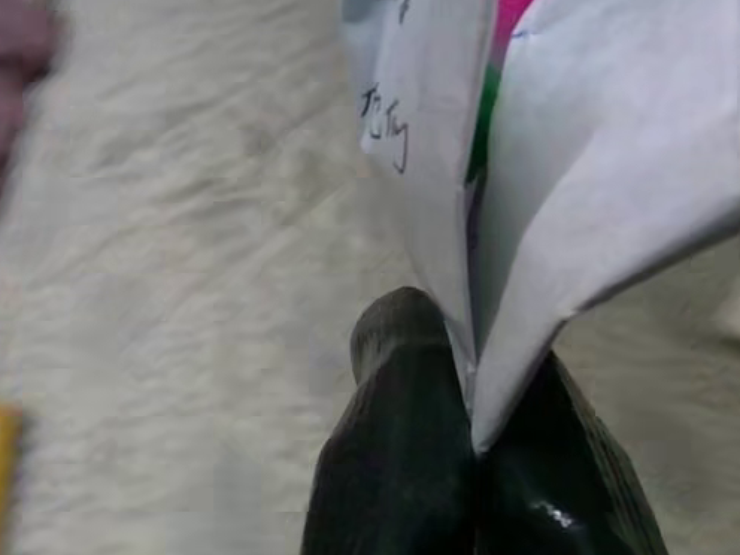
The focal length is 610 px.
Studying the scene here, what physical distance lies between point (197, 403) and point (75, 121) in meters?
0.369

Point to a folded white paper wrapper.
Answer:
(604, 163)

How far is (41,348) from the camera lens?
17.66 inches

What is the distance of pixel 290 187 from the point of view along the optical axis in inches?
23.00

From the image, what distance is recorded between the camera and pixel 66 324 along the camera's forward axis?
0.464 metres

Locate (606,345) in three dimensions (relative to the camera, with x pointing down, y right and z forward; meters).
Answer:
(0.054, 0.188, 0.474)

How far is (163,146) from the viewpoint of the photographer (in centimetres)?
61.6

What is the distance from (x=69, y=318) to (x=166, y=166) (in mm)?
189

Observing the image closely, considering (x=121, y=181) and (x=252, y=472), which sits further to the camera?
(x=121, y=181)

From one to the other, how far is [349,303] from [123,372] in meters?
0.172

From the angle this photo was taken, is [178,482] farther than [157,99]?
No

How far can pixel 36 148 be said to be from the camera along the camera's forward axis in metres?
0.602

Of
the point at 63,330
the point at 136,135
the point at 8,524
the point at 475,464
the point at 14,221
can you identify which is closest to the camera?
the point at 475,464

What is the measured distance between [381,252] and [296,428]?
181mm

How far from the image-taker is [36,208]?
546 mm

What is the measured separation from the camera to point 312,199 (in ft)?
1.884

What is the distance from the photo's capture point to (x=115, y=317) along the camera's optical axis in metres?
0.470

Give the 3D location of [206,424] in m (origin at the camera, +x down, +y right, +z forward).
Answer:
(0.099, -0.109, 0.413)
